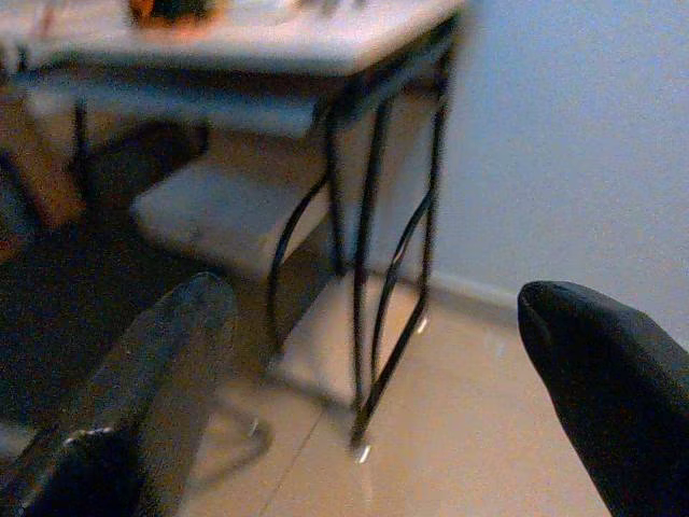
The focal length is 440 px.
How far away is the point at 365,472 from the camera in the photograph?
81.5 centimetres

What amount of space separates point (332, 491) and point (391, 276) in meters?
0.407

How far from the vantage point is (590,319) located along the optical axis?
76mm

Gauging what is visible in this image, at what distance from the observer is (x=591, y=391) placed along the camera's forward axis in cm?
7.7

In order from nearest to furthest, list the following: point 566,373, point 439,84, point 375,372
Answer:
point 566,373 < point 439,84 < point 375,372

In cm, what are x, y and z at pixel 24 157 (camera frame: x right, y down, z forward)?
(-60.0, -18.4, 82.0)

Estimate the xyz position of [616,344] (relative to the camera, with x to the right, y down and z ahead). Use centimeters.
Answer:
(4.4, 1.4, 7.0)

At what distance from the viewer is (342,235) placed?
1.061 metres

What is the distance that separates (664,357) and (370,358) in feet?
2.860

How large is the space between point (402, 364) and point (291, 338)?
0.260m

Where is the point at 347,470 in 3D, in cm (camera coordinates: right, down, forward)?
(0.6, 40.3, 82.0)

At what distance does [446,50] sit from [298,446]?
0.760 metres

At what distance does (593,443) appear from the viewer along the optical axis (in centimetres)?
7.7

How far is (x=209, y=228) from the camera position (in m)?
0.868

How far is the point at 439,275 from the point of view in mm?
996

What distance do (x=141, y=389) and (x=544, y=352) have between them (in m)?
0.077

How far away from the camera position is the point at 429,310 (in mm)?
1112

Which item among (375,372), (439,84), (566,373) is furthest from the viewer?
(375,372)

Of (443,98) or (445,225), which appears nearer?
(443,98)

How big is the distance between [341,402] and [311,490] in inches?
6.57

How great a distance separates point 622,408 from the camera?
0.070m

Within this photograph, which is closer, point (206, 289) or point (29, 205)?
point (206, 289)

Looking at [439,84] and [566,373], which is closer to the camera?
[566,373]
